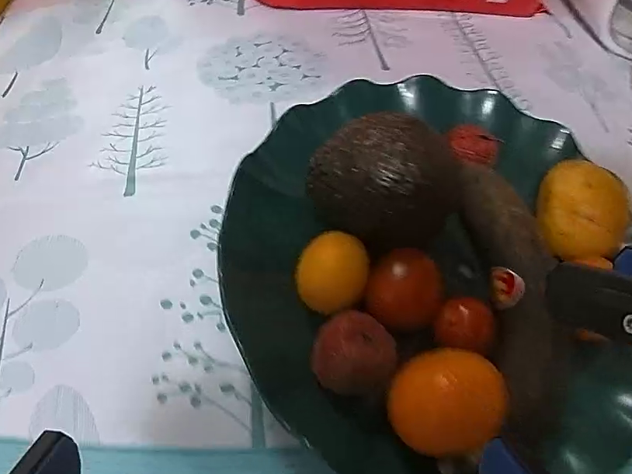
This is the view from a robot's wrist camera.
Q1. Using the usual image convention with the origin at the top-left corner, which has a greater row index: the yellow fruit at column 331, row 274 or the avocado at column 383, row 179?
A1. the yellow fruit

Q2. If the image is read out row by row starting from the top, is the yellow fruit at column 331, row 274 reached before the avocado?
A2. no

